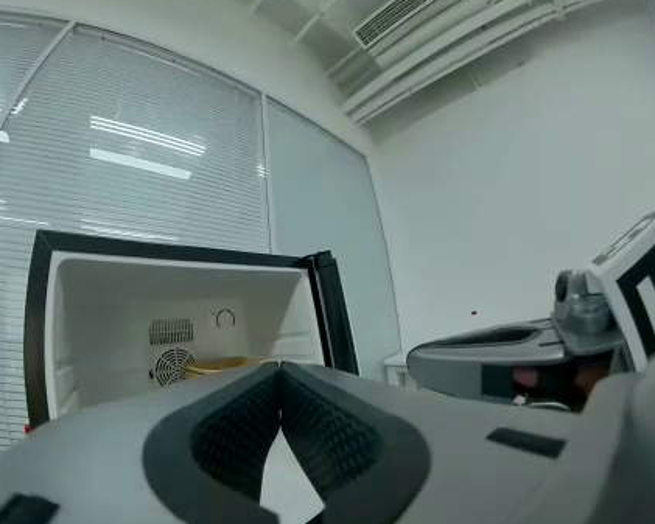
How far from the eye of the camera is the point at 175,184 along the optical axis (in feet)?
2.32

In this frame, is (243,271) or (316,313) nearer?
(243,271)

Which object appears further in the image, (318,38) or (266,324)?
(318,38)

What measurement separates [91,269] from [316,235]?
1.08 meters

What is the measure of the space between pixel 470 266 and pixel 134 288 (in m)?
1.82

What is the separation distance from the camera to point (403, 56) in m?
1.46

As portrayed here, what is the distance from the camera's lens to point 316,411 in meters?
0.08

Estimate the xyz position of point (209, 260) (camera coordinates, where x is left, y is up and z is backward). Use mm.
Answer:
(157, 1, -287)

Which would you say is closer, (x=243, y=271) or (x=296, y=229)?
(x=243, y=271)

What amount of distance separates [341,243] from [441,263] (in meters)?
0.81

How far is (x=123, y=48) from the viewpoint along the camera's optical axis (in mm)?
566

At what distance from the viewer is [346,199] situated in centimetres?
153.4

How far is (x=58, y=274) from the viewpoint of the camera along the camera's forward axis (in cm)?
14.3

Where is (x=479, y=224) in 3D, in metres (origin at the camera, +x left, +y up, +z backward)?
(-1.077, 0.243, -1.566)

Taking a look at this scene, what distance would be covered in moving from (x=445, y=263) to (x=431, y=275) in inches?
5.20

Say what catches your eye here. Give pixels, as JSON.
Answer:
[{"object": "container", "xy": [221, 366]}]

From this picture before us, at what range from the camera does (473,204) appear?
159.7 cm

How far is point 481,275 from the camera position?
1.53 meters
